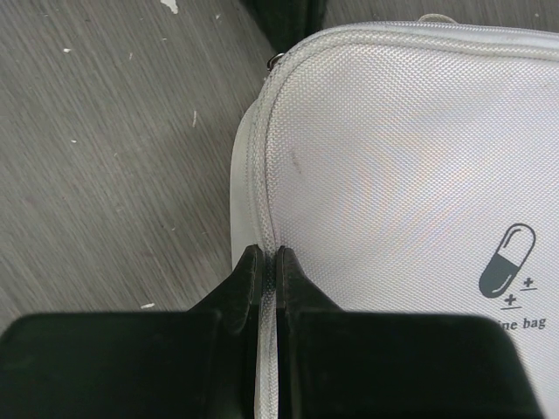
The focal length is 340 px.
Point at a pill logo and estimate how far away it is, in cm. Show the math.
Position in the image: (517, 243)
Opposite edges: (486, 297), (528, 225)
Span in the image = √((528 - 486)² + (297 - 225)²) = 83 px
Real span ≈ 4.3 cm
Depth = focal length × real span / span in the image = 340 × 4.3 / 83 = 17.6 cm
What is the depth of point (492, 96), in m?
0.150
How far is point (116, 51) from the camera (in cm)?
19.4
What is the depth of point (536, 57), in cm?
14.8
